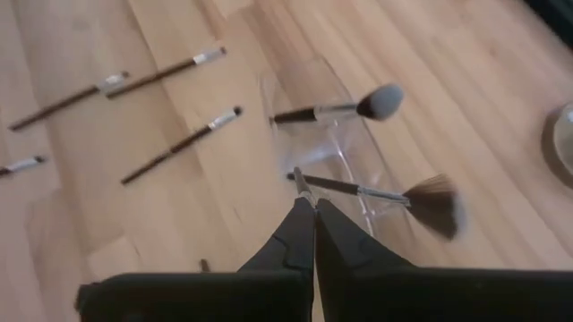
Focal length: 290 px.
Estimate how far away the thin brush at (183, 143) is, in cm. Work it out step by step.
Real size ≈ 14.2 cm
Endpoints: (121, 182), (241, 109)
Size in pixels = sqrt((241 - 121)^2 + (182 - 109)^2) = 140 px
Depth = focal length * real size / size in pixels = 290 * 14.2 / 140 = 29.4 cm
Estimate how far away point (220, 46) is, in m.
0.327
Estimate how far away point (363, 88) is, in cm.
30.0
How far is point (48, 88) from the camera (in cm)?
32.9
